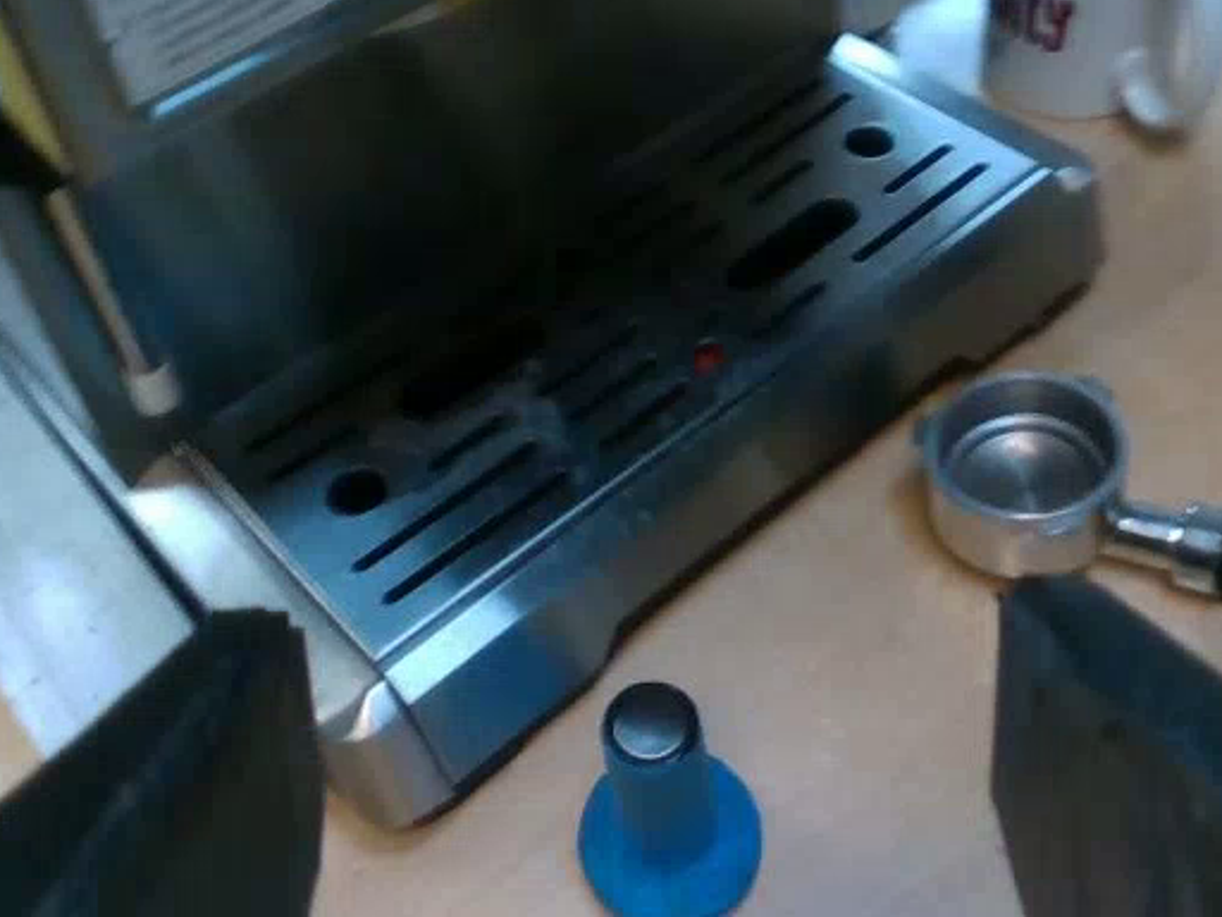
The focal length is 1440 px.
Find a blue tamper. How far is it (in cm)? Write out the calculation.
Pixel: (669, 822)
Edge pixels: (588, 798), (753, 798)
Apparent size = 753 - 588 = 165 px
Real size ≈ 4.6 cm
Depth = focal length * real size / apparent size = 1440 * 4.6 / 165 = 40.1 cm
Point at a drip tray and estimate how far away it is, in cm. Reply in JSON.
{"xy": [669, 368], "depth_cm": 45.3}
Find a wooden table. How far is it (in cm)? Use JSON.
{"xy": [858, 655], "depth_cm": 43.9}
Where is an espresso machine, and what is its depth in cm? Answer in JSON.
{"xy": [545, 82], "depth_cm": 48.1}
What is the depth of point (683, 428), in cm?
43.6
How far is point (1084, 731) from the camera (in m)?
0.10
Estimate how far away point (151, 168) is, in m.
0.40
